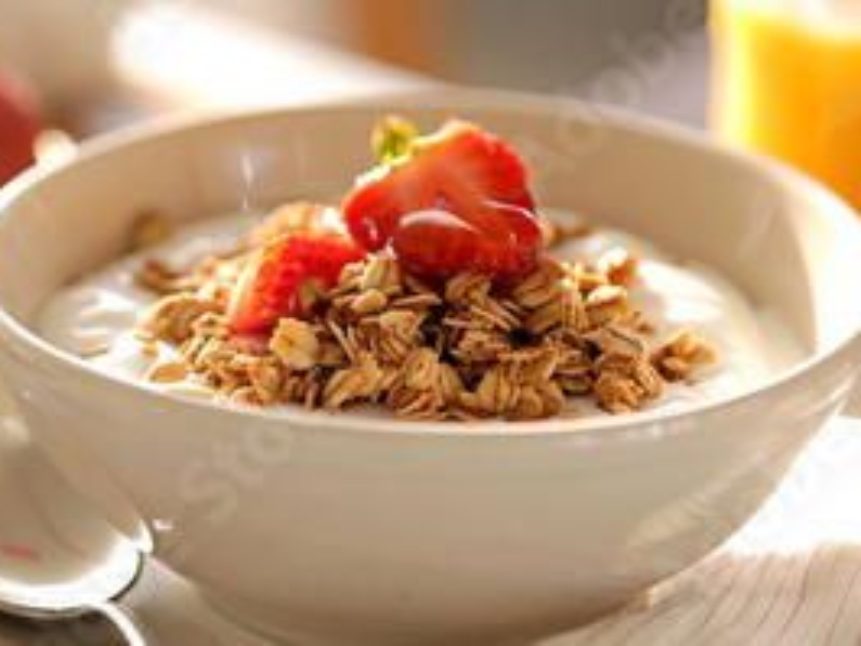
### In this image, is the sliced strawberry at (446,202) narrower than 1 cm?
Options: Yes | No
No

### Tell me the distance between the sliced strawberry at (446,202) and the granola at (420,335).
1.9 cm.

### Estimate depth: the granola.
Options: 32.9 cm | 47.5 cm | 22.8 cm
32.9 cm

